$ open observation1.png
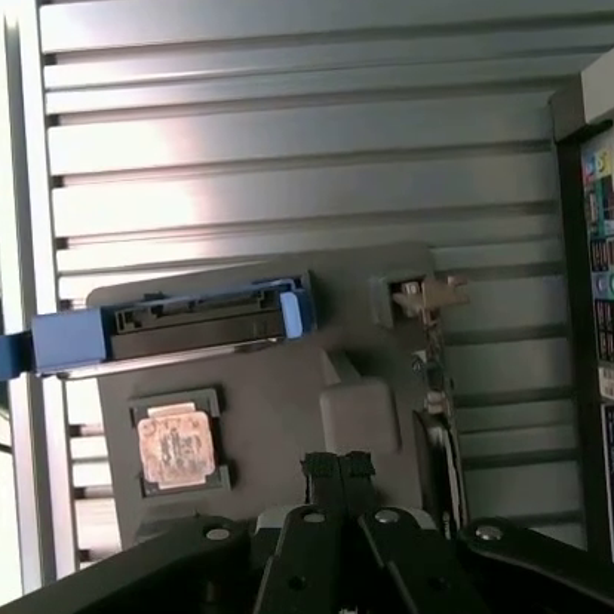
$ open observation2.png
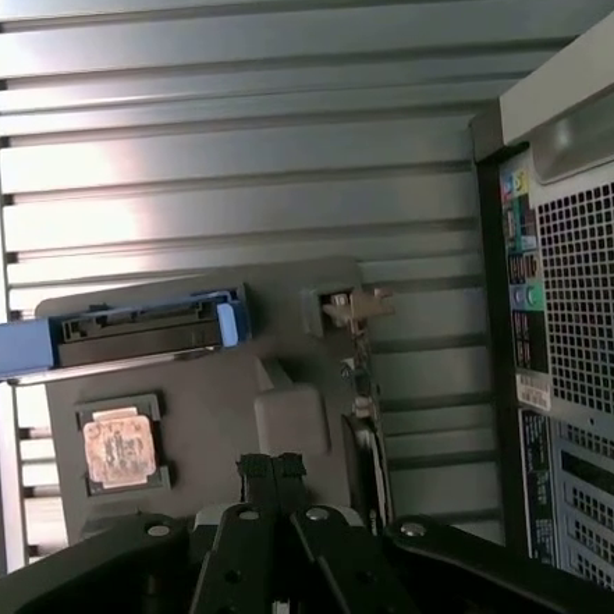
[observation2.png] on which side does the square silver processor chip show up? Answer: left
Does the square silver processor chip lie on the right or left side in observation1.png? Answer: left
